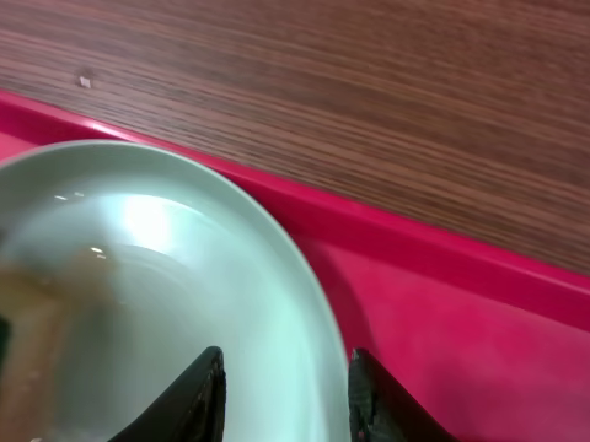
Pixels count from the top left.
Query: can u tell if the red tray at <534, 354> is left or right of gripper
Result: Right.
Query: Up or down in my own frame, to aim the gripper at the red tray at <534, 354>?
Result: Down.
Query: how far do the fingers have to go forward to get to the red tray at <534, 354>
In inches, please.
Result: Roughly 1.2 inches.
